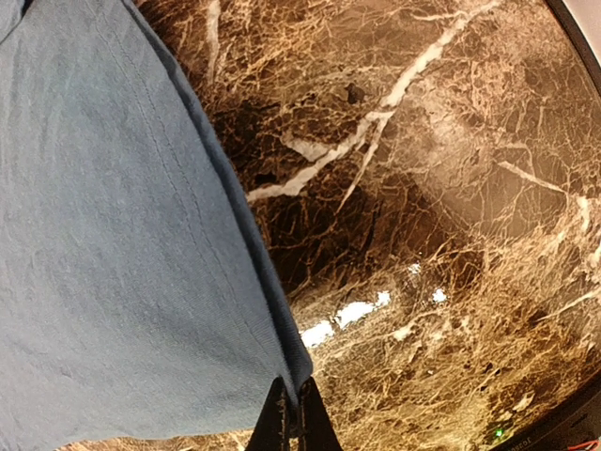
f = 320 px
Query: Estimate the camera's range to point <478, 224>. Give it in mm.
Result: I'd estimate 127 mm.
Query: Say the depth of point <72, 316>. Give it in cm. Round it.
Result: Its depth is about 16 cm.
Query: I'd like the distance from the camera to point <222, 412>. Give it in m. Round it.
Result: 0.16 m or so.
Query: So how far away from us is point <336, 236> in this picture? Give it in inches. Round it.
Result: The depth is 5 in.
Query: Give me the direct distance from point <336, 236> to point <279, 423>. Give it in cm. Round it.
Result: Somewhere around 8 cm.
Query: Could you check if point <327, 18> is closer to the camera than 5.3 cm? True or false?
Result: False
